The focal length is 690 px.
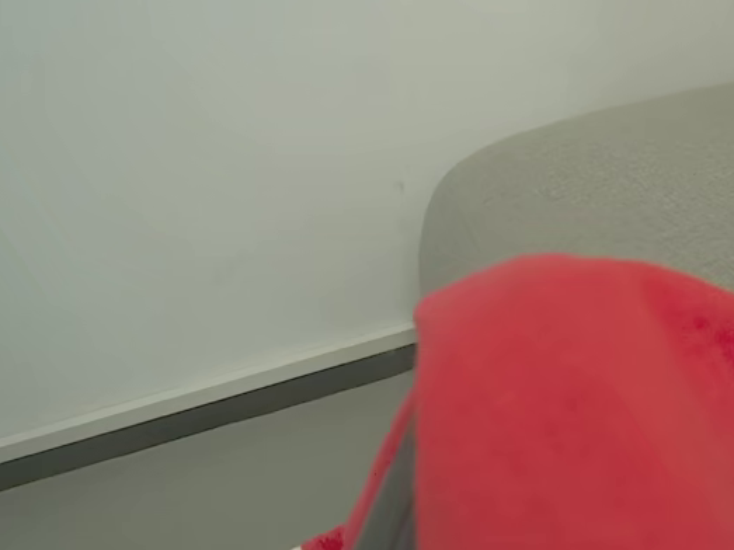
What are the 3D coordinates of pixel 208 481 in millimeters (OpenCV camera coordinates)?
(-164, 219, 766)

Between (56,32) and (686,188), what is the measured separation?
0.531m

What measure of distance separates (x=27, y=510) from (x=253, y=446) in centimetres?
23.3

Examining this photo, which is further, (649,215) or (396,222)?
(396,222)

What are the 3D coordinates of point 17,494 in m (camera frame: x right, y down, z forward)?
(-0.365, 0.235, 0.807)

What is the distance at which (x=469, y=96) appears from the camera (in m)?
0.706

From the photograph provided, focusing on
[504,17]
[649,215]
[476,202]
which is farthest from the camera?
[504,17]

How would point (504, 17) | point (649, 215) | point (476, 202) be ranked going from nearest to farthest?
point (649, 215), point (476, 202), point (504, 17)

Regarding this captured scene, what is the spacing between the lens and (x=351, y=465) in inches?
29.17

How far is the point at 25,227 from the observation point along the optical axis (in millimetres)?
730

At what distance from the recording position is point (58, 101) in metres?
0.675

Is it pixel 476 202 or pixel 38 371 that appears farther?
pixel 38 371

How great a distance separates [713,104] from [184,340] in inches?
23.42

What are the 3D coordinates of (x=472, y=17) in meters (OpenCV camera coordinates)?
(0.101, -0.248, 0.668)

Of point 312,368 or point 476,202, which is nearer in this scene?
point 476,202

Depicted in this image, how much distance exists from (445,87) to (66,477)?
58.3cm

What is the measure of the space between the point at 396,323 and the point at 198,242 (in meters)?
0.229

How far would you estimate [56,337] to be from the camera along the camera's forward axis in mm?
793

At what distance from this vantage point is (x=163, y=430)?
0.839 meters

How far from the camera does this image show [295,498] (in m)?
0.722

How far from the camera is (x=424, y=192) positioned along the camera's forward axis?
0.748 metres

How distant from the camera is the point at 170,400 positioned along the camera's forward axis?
841mm

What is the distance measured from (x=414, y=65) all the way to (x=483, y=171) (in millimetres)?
196
